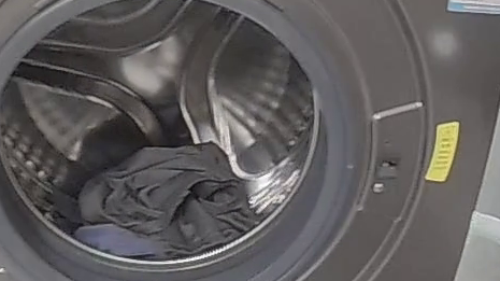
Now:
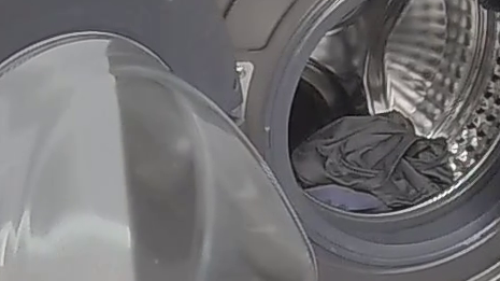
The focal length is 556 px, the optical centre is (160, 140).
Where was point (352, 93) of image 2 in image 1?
[171, 120]
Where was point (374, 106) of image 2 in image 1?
[199, 135]
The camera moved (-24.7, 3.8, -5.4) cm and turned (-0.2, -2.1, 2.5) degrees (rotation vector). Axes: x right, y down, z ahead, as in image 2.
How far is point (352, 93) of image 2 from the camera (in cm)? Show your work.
Same point in image 1: (171, 120)
Lens distortion: too large to triangulate
Estimated depth ≈ 80.8 cm
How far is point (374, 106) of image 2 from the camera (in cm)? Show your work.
Same point in image 1: (199, 135)
Lens distortion: too large to triangulate
Estimated depth ≈ 81.1 cm
